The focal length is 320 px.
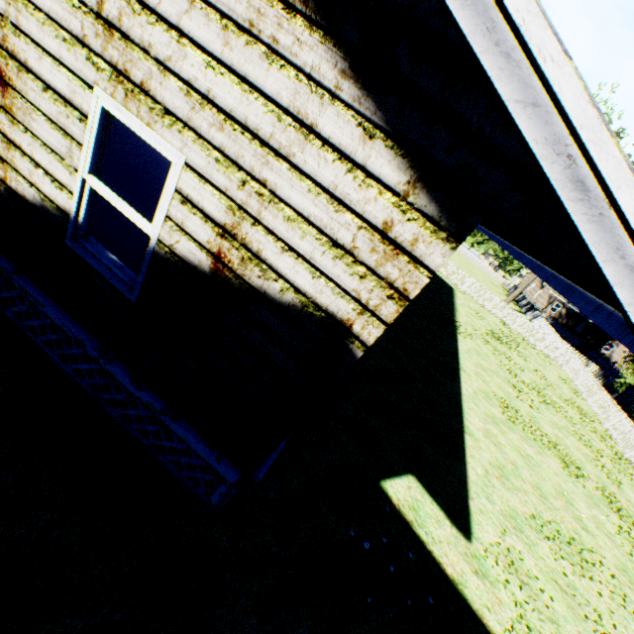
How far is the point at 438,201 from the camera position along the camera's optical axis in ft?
6.57

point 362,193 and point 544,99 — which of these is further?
point 362,193

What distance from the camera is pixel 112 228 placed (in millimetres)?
5605

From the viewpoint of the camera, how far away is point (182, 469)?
428cm

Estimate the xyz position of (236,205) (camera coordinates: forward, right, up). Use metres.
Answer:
(2.53, -0.64, 0.89)

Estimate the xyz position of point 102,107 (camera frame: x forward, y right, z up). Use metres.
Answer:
(2.70, -1.83, 1.79)

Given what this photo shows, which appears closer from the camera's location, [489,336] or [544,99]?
[544,99]

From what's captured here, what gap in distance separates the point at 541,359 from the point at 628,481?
35.3 ft

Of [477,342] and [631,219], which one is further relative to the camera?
[477,342]

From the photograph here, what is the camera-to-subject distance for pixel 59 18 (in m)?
2.59

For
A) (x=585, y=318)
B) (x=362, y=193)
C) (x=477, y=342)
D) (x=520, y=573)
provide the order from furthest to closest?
(x=585, y=318) → (x=477, y=342) → (x=520, y=573) → (x=362, y=193)

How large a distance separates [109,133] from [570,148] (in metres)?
3.59

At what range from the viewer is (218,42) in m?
2.19

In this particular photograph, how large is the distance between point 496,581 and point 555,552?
8.97 ft

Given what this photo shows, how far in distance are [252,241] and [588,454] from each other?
58.2 ft

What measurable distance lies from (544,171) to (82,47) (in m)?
3.52

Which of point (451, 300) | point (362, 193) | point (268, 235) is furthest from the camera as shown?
point (451, 300)

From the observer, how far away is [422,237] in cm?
210

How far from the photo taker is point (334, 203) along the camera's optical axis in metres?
2.24

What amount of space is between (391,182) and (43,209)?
3.66 meters

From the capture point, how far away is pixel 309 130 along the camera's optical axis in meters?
2.15

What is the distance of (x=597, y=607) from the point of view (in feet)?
22.2

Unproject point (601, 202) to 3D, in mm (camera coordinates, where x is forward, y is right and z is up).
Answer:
(1325, 1191, 478)
